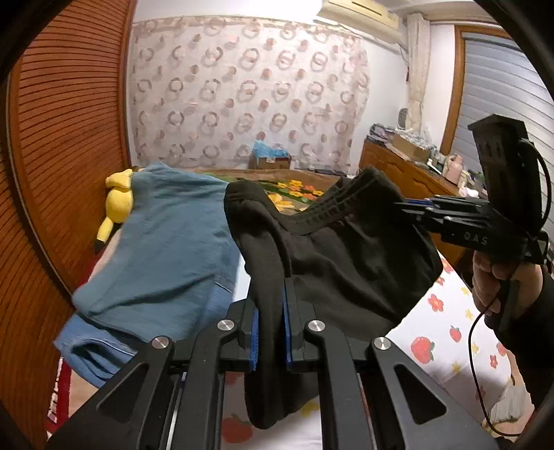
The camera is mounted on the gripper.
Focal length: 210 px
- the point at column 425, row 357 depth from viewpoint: 21.1 cm
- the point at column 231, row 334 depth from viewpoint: 7.0 cm
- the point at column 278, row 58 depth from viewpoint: 141.9 cm
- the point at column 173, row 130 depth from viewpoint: 167.1 cm
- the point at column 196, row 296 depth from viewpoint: 17.1 cm
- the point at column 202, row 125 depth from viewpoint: 169.9 cm
